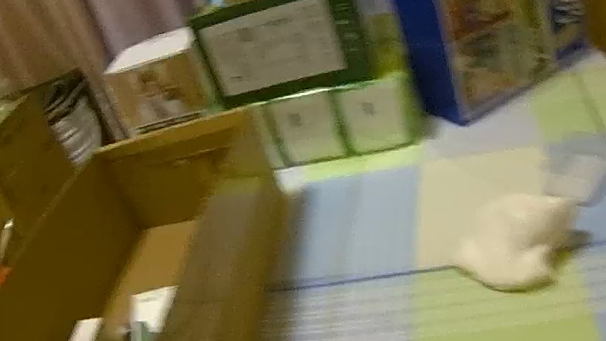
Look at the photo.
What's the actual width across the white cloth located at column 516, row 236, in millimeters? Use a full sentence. The real width of the white cloth located at column 516, row 236 is roughly 74 millimeters.
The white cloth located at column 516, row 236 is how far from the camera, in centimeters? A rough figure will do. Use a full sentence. Seen from the camera, the white cloth located at column 516, row 236 lies at a depth of 42 centimeters.
